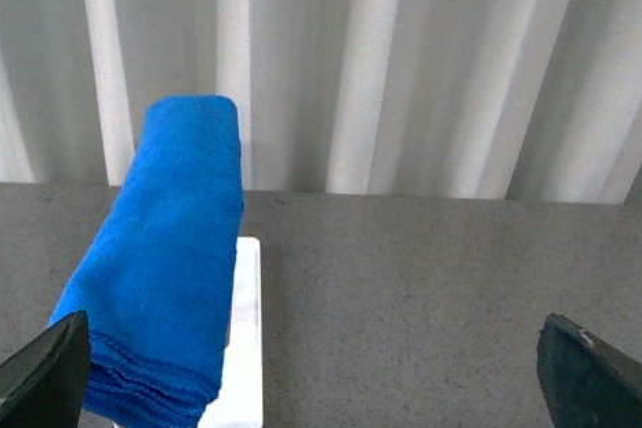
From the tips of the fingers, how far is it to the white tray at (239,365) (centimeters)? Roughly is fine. 37 cm
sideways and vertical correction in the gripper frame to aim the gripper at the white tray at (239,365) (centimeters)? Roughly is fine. 2 cm to the left, then 26 cm down
